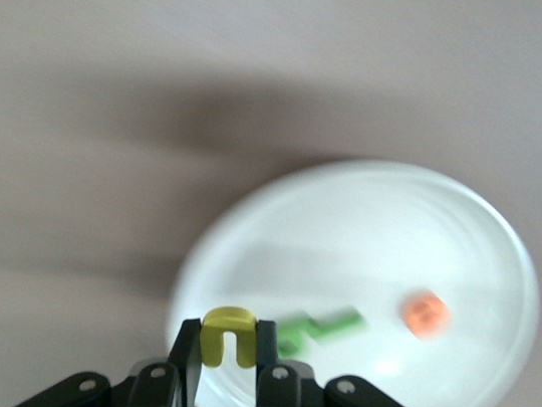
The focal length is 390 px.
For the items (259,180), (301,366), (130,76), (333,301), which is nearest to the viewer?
(301,366)

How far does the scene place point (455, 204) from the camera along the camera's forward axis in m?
0.204

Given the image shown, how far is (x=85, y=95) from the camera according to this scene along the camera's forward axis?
18.6 cm

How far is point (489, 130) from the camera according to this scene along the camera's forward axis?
0.676ft

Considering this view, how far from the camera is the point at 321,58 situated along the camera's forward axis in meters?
0.188

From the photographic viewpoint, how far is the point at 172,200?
20.7 centimetres

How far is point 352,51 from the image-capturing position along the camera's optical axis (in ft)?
0.616

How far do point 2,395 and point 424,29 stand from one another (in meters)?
0.331

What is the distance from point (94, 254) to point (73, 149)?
0.199 ft

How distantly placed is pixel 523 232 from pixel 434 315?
0.070 m

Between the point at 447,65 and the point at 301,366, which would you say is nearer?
the point at 301,366

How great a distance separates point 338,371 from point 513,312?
107mm

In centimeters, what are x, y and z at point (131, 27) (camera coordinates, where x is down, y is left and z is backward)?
(-8.2, 6.5, -17.7)

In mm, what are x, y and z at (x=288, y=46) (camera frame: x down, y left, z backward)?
(-75, -8, -185)

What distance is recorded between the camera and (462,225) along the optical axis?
211 millimetres

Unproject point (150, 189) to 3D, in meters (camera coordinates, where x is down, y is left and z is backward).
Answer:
(-0.007, 0.064, -0.204)

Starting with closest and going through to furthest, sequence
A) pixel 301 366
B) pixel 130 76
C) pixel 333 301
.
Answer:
pixel 301 366 < pixel 130 76 < pixel 333 301

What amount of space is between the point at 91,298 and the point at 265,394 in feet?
0.517

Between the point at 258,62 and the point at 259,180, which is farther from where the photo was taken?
the point at 259,180

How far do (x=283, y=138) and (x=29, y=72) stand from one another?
0.127 m

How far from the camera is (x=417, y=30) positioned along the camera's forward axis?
0.612 ft

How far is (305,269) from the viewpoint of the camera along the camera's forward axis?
222mm

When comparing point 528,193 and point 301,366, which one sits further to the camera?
point 528,193
